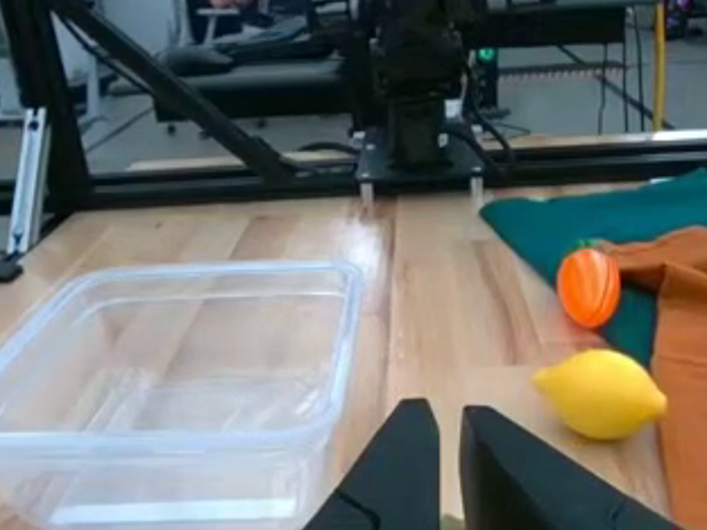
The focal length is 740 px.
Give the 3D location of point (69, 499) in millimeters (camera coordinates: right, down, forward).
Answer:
(-124, 103, 316)

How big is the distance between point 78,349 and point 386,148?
0.470 metres

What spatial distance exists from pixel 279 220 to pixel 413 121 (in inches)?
6.47

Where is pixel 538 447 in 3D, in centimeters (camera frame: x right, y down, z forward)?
(2.3, 2.2, 8.9)

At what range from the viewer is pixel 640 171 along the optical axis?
73.3cm

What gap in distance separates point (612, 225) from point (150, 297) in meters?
0.382

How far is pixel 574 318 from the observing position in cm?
46.0

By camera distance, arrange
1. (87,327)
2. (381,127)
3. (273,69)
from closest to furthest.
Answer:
(87,327), (381,127), (273,69)

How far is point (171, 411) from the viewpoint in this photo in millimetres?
417

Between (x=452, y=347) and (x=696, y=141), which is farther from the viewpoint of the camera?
(x=696, y=141)

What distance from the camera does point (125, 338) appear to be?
0.437m

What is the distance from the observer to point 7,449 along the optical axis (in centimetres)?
28.2

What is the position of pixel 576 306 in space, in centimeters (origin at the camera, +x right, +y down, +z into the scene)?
(14.0, 2.7, 45.8)

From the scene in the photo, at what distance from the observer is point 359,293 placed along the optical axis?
0.388 meters

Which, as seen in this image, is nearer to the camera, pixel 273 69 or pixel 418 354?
pixel 418 354

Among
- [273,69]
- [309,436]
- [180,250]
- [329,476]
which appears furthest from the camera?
[273,69]

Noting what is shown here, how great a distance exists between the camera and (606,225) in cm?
61.2

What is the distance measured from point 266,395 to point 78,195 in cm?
44.0

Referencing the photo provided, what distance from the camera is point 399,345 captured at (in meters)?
0.466

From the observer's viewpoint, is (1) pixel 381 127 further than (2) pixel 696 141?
Yes

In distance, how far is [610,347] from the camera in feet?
1.443

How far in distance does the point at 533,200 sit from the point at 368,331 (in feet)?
0.881

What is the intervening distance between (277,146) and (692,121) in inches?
126.41
